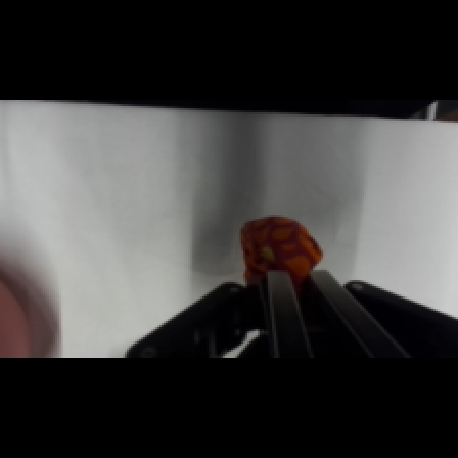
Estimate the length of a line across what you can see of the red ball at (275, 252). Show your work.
Real span ≈ 4.3 cm
Endpoints: (244, 252), (322, 252)
Span in the image = 322 - 244 = 78 px
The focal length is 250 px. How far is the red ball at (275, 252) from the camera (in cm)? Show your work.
Depth = focal length * real span / span in the image = 250 * 4.3 / 78 = 13.8 cm
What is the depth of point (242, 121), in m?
0.19
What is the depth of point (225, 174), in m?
0.20
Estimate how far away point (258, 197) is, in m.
0.20
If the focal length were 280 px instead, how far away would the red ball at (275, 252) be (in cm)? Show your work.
Depth = focal length * real span / span in the image = 280 * 4.3 / 78 = 15.4 cm
